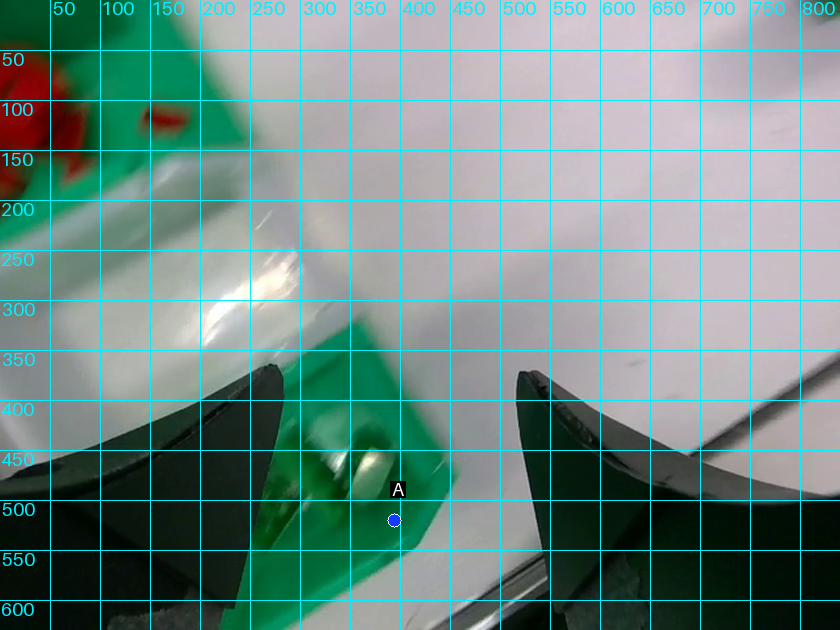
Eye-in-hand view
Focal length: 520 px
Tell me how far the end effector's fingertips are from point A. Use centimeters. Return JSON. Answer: {"value_cm": 17.8}
